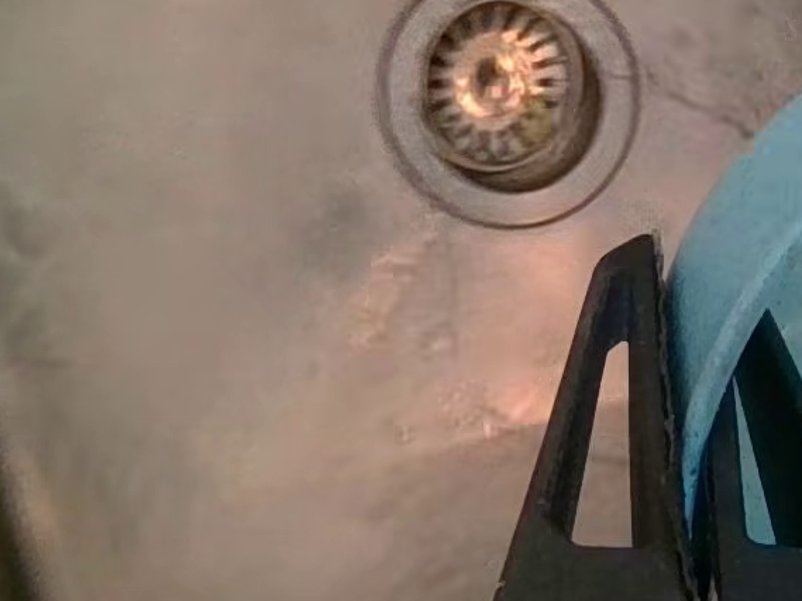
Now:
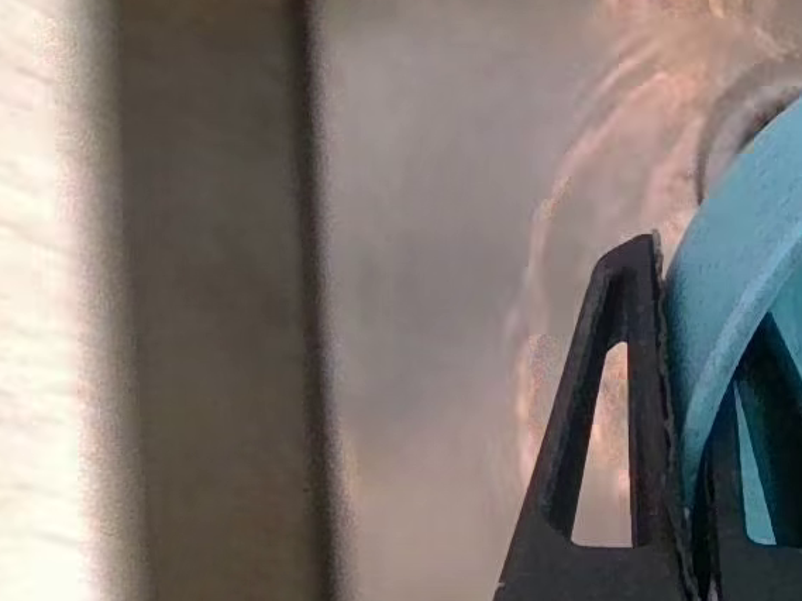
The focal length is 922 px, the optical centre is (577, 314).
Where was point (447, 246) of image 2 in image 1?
[102, 242]
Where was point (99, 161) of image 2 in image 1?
out of view
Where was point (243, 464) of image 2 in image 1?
out of view
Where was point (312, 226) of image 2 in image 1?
out of view
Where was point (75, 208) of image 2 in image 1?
out of view
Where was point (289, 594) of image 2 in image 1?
out of view
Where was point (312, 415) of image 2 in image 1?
out of view
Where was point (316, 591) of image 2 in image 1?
out of view
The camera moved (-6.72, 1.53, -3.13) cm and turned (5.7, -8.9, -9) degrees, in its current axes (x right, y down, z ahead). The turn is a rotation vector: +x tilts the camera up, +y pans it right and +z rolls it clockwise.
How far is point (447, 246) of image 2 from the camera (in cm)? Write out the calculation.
Same point in image 1: (102, 242)
Lens distortion: small
Without the rotation = (102, 242) rotated by (-5.7, 8.9, 9) degrees = (282, 278)
Shift in x = 282 - 447 = -165 px
Pixels from centre = 282 - 577 = -295 px
Depth = (focal length · move right - pixels from centre · move ahead) / shift = (922 · (-6.72) - (-295) · (-3.13)) / (-165) = (-6195.84 - 923.35) / (-165) = -7119.19 / (-165) = 43.1 cm
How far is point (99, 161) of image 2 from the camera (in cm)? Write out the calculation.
Same point in image 1: out of view, so can't triangulate
Estimated depth ≈ 19.8 cm
